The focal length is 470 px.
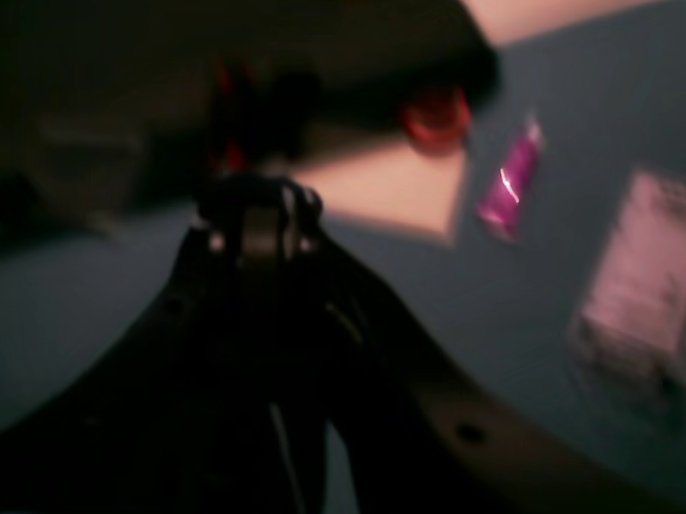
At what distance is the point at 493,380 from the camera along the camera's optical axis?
11.71 inches

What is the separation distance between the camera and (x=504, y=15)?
18.24 inches

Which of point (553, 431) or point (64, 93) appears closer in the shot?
point (553, 431)

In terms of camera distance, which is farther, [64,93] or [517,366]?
[64,93]

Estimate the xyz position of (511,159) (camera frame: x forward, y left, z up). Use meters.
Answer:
(0.378, -0.125, 0.074)

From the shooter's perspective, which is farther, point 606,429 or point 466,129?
point 466,129

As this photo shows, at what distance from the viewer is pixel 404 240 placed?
1.142ft

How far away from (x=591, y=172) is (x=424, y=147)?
0.119 metres

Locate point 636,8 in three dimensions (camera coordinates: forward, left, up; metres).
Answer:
(0.454, -0.258, 0.221)

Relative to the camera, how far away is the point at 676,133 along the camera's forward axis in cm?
37.9

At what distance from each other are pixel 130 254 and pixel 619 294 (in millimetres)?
340

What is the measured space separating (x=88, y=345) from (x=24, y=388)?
0.179 ft

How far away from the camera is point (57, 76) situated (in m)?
0.427

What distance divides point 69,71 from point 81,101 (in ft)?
0.105

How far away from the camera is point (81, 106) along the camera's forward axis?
42.8cm

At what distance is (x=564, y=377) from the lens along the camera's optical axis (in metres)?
0.296

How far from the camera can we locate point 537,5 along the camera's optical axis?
1.530 feet

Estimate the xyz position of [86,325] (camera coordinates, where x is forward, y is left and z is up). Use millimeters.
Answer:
(332, 193, -52)

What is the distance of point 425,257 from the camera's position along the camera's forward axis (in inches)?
13.43

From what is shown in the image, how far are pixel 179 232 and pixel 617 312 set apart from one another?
0.996ft

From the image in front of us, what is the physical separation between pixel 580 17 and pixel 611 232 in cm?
23.2
